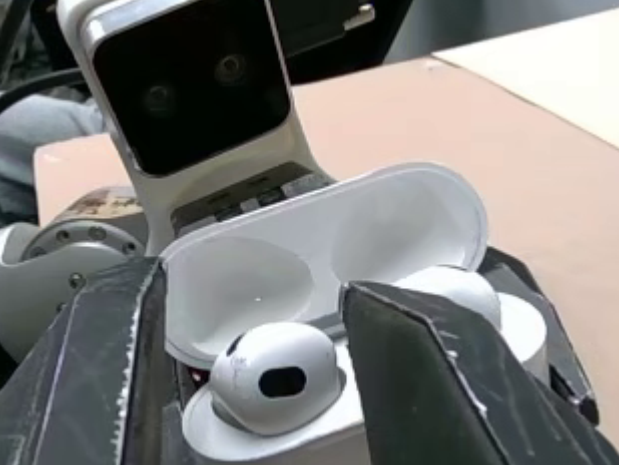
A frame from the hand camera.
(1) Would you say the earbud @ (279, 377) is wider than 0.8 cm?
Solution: yep
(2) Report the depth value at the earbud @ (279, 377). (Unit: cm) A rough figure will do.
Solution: ~12 cm
